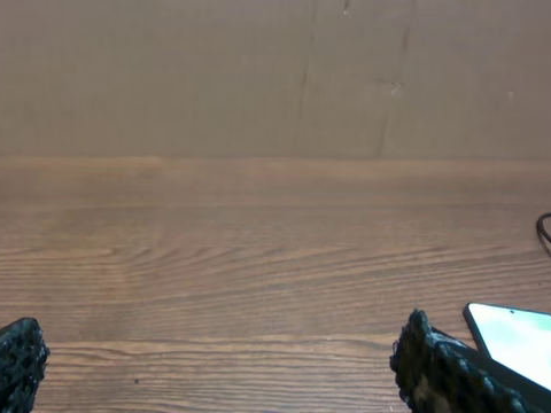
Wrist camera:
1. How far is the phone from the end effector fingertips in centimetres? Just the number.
32.8
